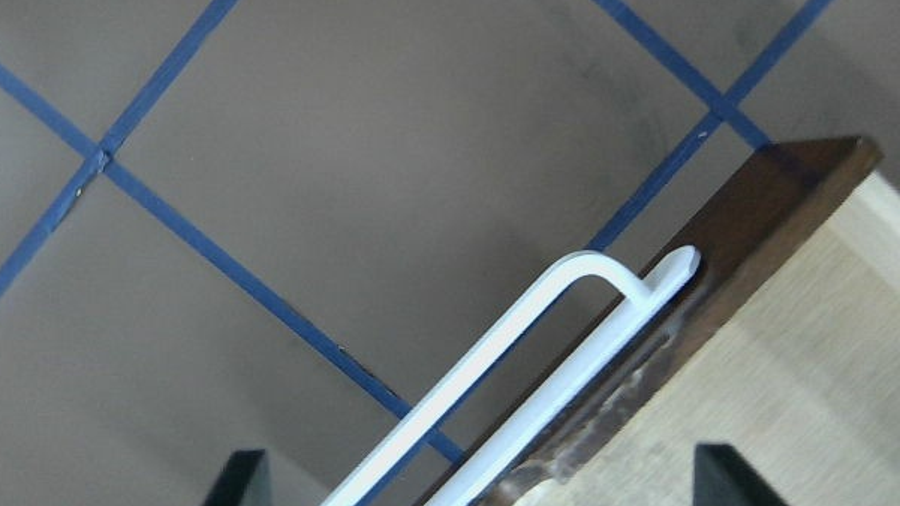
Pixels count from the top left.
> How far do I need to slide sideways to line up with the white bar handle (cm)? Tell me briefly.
6.6 centimetres right to line up with the white bar handle.
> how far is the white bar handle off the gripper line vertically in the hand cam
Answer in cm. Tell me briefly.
Should be 2.1 centimetres up.
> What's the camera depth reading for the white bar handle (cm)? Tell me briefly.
The camera is 24.1 centimetres from the white bar handle.
